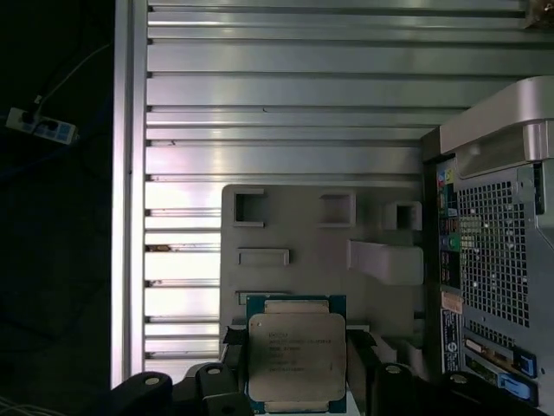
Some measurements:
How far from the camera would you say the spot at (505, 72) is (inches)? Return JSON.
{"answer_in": 15.9}

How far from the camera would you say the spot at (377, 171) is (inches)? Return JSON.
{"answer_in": 15.5}

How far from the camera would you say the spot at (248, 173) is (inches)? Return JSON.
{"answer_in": 15.4}

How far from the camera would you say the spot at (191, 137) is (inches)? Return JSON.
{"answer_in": 15.4}

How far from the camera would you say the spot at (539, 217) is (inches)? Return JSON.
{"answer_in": 9.5}

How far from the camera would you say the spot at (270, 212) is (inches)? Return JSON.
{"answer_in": 15.1}

